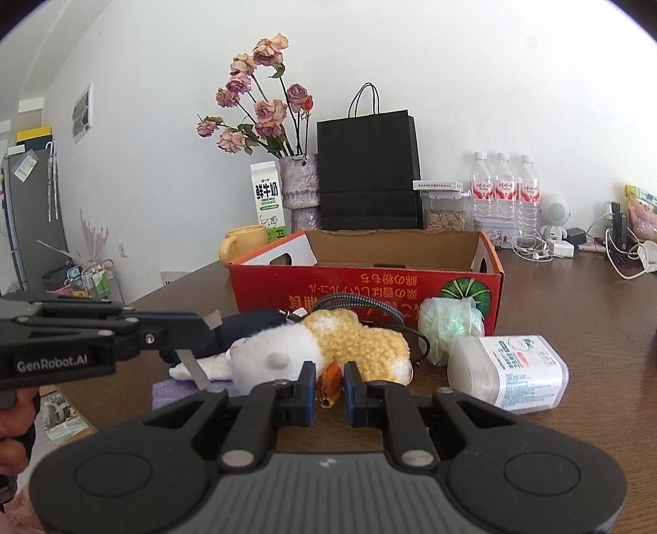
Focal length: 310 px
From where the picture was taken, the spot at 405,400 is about 8.4 cm away.
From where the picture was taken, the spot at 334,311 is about 25.0 cm away.
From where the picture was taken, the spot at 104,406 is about 22.8 cm away.
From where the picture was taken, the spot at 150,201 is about 120.7 cm away.
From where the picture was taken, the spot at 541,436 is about 5.4 cm away.
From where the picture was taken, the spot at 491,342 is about 20.5 cm away.
